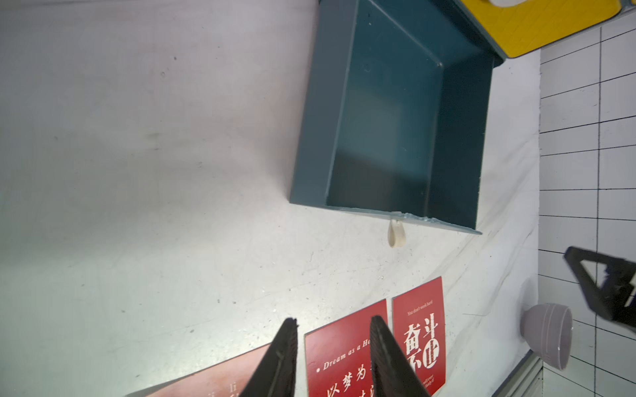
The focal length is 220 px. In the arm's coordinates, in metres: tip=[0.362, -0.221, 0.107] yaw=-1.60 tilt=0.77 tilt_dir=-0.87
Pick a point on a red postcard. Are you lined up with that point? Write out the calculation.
Red postcard: at (418, 306)
Going straight down, the gripper lands at: (258, 272)
Error right in the picture ~ 0.197 m
Error up in the picture ~ -0.073 m
Picture right, in the arm's axes = (cos(yaw), sin(yaw)) = (cos(-1.60), sin(-1.60)) = (-0.029, -1.000)
Picture up, in the arm's axes = (-sin(yaw), cos(yaw)) = (1.000, -0.029)
Move = error right * picture right + error up * picture up = 0.197 * (-0.029, -1.000) + (-0.073) * (1.000, -0.029) = (-0.079, -0.195) m
Target = tip + move = (0.362, -0.221) + (-0.079, -0.195) = (0.283, -0.416) m
Distance to move = sqrt((-0.079)**2 + (-0.195)**2) = 0.210 m
Lined up (within 0.02 m)? 0.210 >= 0.02, so no
